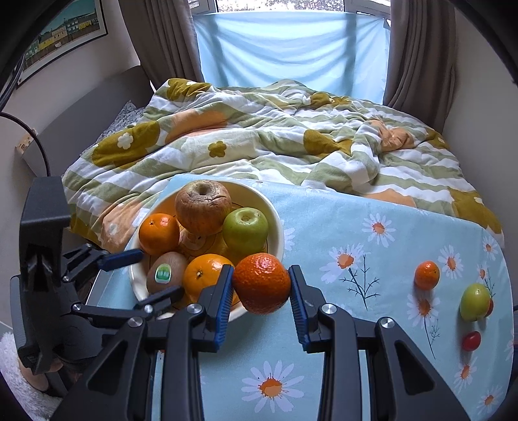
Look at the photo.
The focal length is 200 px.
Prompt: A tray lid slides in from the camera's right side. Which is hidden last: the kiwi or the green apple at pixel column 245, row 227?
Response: The kiwi

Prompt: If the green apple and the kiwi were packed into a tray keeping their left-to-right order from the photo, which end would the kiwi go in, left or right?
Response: Left

